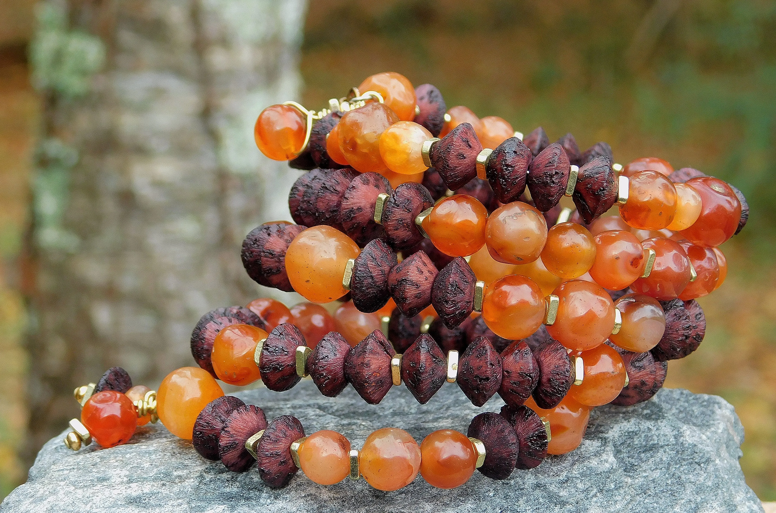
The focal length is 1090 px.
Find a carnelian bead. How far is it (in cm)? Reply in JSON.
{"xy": [320, 263], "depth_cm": 14.9}
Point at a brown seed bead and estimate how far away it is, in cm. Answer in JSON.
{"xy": [479, 371], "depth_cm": 14.4}
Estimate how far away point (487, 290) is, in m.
0.148
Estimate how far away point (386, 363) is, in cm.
14.6
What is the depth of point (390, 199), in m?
0.149
